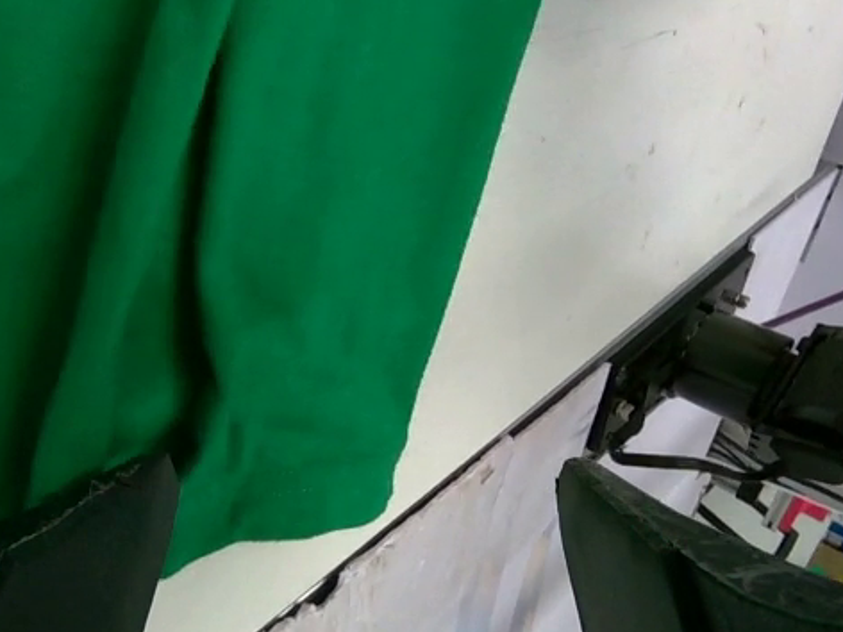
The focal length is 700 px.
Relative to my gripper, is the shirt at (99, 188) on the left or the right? I'm going with left.
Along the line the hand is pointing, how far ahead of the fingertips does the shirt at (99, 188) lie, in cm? 2.6 cm forward.
